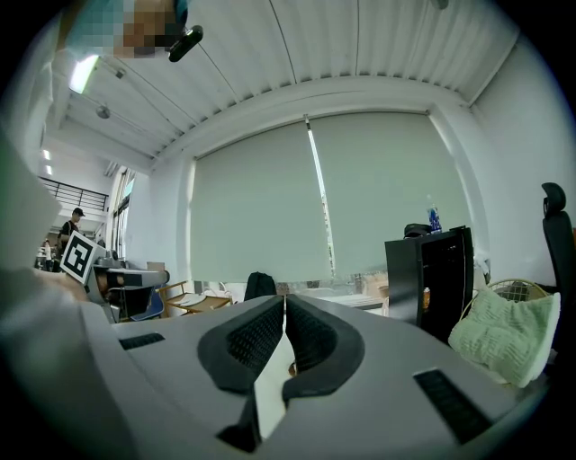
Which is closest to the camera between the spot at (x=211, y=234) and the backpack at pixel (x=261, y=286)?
Going with the backpack at pixel (x=261, y=286).
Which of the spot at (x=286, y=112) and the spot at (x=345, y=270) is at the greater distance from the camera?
Farther: the spot at (x=286, y=112)
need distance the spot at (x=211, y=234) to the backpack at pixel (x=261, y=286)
It comes to 88 centimeters.
